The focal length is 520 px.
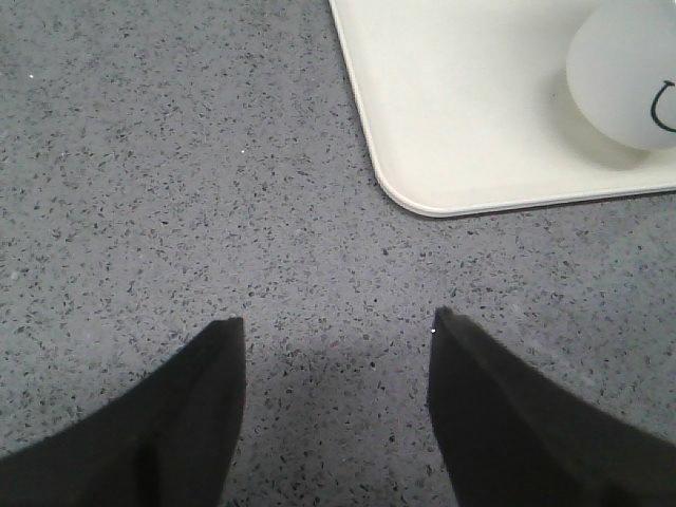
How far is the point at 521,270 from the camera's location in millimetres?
275

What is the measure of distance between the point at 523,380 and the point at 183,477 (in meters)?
0.057

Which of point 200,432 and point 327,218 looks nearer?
point 200,432

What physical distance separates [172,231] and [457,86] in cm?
19.9

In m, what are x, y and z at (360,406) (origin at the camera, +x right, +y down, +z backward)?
(0.010, 0.079, -0.233)

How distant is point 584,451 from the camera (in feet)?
0.220

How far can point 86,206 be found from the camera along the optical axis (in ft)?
0.878

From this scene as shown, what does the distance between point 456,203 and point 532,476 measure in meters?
0.226

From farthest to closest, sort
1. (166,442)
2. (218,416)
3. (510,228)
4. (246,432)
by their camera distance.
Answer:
(510,228) → (246,432) → (218,416) → (166,442)

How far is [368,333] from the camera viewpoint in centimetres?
25.0

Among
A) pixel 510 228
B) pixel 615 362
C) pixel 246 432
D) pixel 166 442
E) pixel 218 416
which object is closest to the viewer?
pixel 166 442

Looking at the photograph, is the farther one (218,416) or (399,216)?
(399,216)

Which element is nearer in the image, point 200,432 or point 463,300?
point 200,432

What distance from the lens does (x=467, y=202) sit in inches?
11.49

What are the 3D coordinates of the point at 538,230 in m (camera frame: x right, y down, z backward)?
(0.110, 0.000, -0.288)

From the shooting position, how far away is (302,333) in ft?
0.809

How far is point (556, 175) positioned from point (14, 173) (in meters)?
0.299

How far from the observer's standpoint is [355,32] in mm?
350

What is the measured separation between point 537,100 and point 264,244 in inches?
7.91

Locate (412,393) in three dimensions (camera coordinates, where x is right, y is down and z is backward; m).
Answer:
(0.034, 0.075, -0.238)

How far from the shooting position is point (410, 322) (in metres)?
0.255

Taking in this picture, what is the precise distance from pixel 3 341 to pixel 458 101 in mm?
277

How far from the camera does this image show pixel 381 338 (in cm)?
24.9
